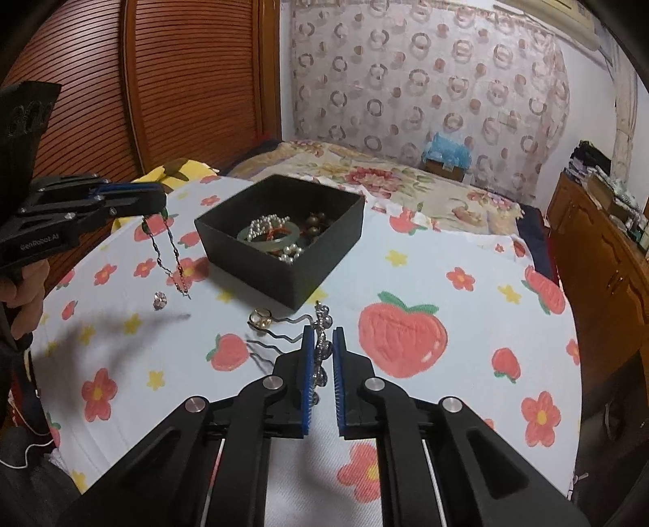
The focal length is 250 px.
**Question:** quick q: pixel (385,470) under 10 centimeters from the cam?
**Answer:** Yes

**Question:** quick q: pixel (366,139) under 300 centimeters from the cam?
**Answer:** Yes

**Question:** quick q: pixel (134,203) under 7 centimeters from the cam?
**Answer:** No

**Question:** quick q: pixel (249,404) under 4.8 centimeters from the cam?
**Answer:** No

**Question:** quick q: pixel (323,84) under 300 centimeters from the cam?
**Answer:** Yes

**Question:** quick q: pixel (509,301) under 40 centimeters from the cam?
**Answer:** Yes

